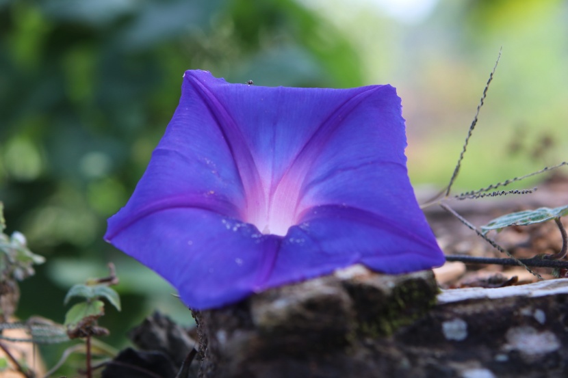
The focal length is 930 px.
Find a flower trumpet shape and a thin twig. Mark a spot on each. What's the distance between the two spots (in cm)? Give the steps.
Flower trumpet shape: at (274, 191), depth: about 21.2 cm
Thin twig: at (471, 128), depth: about 21.7 cm
Offset in the image plane: about 4.8 cm
Depth offset = 21.7 - 21.2 = 0.5 cm
Total distance = sqrt(offset in the image plane^2 + depth offset^2) = sqrt(4.8^2 + 0.5^2) = 4.8 cm
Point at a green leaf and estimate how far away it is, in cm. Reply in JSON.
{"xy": [83, 312], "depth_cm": 22.9}
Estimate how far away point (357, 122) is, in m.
0.210
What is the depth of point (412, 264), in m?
0.188
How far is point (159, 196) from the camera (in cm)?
19.6
